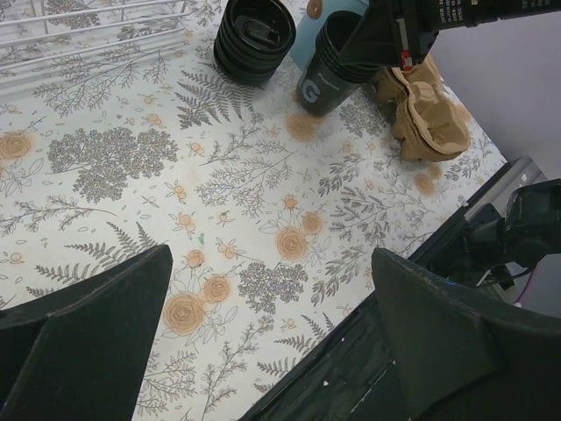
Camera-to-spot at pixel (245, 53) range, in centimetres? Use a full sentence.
Seen from the camera, the spot at pixel (245, 53) lies at a depth of 41.2 centimetres.
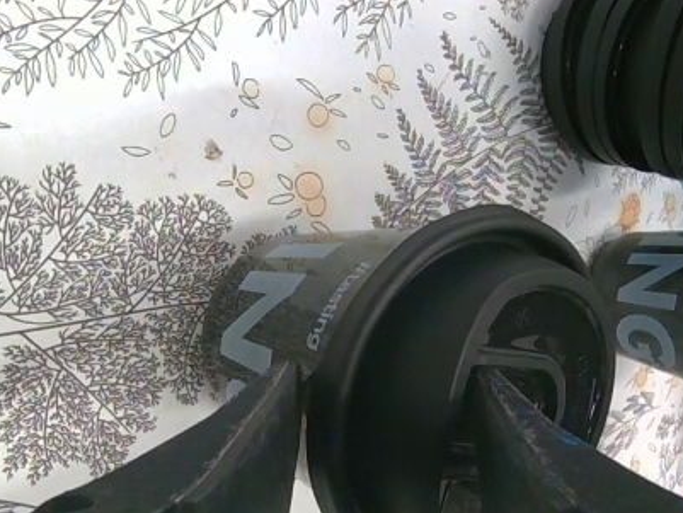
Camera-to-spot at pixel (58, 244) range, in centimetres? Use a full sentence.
Seen from the camera, the spot at pixel (58, 244) lies at a depth of 18.8 centimetres.
